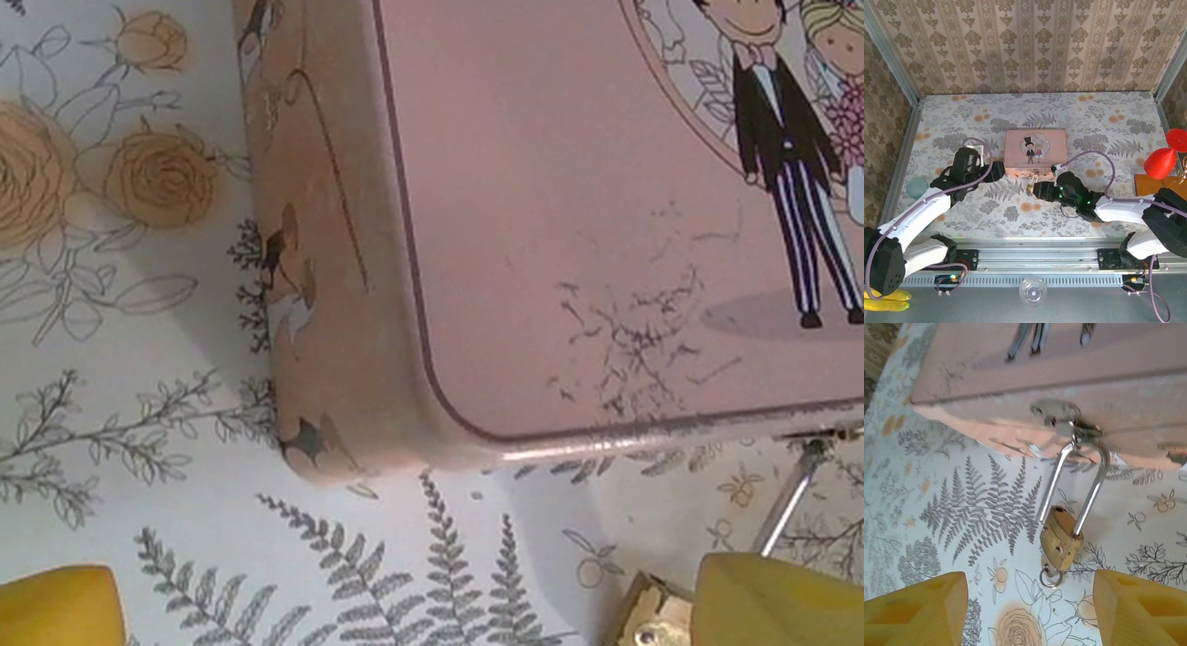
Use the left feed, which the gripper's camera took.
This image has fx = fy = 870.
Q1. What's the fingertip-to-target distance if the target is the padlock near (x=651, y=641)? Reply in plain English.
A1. From the end effector fingertips to the padlock near (x=651, y=641) it is 6.6 inches.

